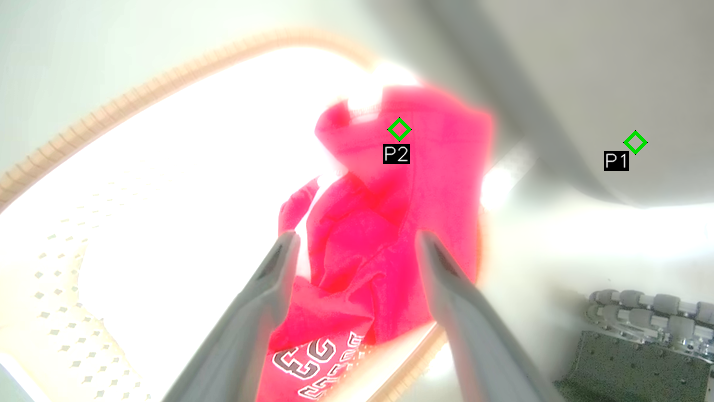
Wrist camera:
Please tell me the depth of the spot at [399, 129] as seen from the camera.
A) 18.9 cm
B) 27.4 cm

A)

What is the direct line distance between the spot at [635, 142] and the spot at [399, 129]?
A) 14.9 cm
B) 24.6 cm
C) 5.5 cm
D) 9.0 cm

B)

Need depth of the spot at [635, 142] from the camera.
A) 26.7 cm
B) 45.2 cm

A)

